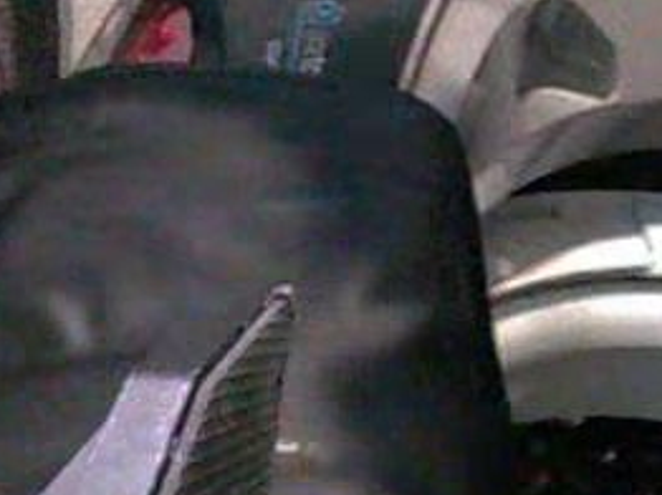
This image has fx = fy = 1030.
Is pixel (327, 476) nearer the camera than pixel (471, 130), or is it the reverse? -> The closer one is pixel (327, 476).
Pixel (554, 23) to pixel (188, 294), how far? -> approx 21 cm
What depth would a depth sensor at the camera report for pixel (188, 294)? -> Looks like 23 cm.
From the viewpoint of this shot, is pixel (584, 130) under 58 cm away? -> yes
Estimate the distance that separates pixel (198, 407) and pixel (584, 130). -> About 32 cm apart.
